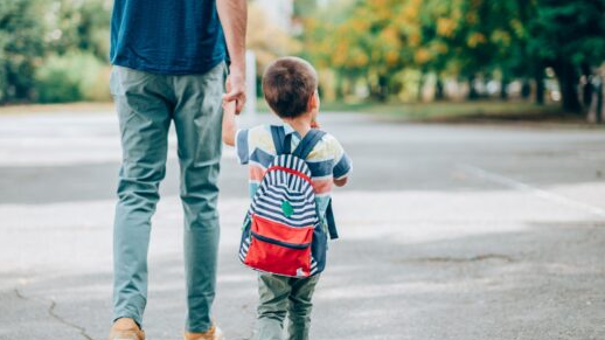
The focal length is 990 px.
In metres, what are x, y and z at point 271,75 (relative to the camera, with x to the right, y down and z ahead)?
(-0.10, -0.32, 3.33)

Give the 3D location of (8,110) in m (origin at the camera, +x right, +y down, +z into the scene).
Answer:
(-3.14, -0.64, 10.52)

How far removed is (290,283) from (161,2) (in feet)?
3.61

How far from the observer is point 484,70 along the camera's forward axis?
32.1 metres

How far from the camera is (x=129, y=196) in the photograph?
356cm

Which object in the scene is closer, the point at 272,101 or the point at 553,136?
the point at 272,101

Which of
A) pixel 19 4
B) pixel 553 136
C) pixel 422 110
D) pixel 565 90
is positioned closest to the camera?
pixel 19 4

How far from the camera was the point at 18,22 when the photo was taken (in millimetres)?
9036

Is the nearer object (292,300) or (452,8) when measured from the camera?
(292,300)

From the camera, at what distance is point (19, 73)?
31.1 ft

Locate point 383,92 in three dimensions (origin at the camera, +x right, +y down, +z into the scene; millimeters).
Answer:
(4932, -4687, 60516)

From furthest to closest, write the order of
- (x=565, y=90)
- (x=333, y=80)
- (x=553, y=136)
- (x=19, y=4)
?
(x=333, y=80), (x=565, y=90), (x=553, y=136), (x=19, y=4)

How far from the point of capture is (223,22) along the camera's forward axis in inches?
139

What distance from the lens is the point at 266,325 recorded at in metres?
3.35

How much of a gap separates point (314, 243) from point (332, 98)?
59.3 m

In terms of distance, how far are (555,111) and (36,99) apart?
986 inches

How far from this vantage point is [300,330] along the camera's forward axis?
343cm

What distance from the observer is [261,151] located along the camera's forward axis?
11.0ft

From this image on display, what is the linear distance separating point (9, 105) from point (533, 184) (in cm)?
554

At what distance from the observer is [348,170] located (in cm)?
342

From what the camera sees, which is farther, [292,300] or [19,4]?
[19,4]

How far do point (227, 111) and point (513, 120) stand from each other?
25.6 metres

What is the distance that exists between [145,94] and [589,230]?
4.42m
